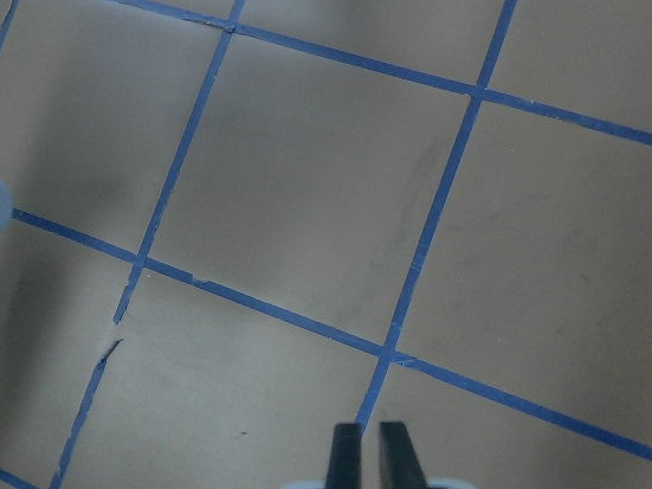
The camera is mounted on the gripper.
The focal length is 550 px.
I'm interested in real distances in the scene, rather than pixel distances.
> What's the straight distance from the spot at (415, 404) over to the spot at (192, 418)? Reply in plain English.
It comes to 7.9 inches.
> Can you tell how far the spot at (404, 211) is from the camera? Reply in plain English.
Somewhere near 18.9 inches.
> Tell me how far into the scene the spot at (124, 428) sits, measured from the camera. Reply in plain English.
Roughly 19.8 inches from the viewpoint.
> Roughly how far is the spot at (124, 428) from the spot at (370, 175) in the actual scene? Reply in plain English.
12.7 inches or so.
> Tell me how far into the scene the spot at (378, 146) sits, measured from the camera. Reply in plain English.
Its depth is about 19.4 inches.
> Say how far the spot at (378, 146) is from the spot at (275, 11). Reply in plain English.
Straight line: 6.6 inches.
